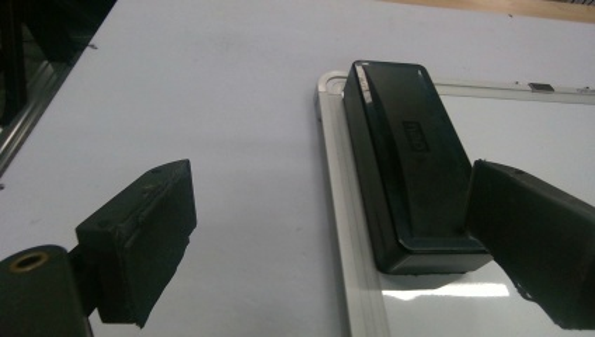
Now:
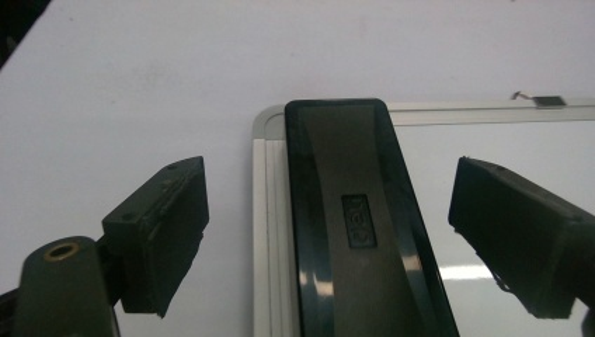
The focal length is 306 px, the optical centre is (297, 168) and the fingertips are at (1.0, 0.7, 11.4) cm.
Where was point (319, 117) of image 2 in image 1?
[378, 73]
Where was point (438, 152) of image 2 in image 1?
[460, 117]
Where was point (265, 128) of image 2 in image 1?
[327, 86]
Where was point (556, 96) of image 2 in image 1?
[547, 84]
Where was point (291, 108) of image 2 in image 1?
[356, 66]
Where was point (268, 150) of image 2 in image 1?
[331, 101]
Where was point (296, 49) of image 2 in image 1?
[340, 36]
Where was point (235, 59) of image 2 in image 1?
[291, 38]
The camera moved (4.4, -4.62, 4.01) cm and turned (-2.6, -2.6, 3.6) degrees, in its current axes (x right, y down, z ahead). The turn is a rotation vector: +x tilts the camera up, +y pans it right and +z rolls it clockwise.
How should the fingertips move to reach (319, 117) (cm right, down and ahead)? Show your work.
In image 1: (378, 73)
Lens distortion: small
Corrected for the turn = (378, 73) rotated by (2.6, 2.6, -3.6) degrees = (388, 51)
Disparity in x = 388 - 319 = 69 px
Pixels from centre = 388 - 297 = 91 px
Depth = (focal length × move right - pixels from centre × move ahead) / disparity = (306 × 4.4 - 91 × 4.01) / 69 = (1346.4 - 364.91) / 69 = 981.49 / 69 = 14.2 cm
Right of the camera = (x - centre x) × depth / focal length = (319 - 297) × 14.2 / 306 = 1.0 cm
Down from the camera = (y - centre y) × depth / focal length = (117 - 168) × 14.2 / 306 = -2.4 cm
Offset = (right, down, depth) - fingertips = (1.0, -2.4, 14.2) - (1.0, 0.7, 11.4) = (0.0, -3.1, 2.8) cm
Between the fingers? no
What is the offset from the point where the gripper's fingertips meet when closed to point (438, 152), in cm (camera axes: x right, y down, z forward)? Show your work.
In image 1: (460, 117)
Lens distortion: small
Corrected for the turn = (460, 117) rotated by (2.6, 2.6, -3.6) degrees = (476, 90)
Disparity in y = 90 - 152 = -62 px
Pixels from centre = 90 - 168 = -78 px
Depth = (focal length × move down - pixels from centre × move ahead) / disparity = (306 × (-4.62) - (-78) × 4.01) / (-62) = (-1413.72 - (-312.78)) / (-62) = -1100.94 / (-62) = 17.8 cm
Right of the camera = (x - centre x) × depth / focal length = (438 - 297) × 17.8 / 306 = 8.2 cm
Down from the camera = (y - centre y) × depth / focal length = (152 - 168) × 17.8 / 306 = -0.9 cm
Offset = (right, down, depth) - fingertips = (8.2, -0.9, 17.8) - (1.0, 0.7, 11.4) = (7.2, -1.6, 6.4) cm
Between the fingers? no
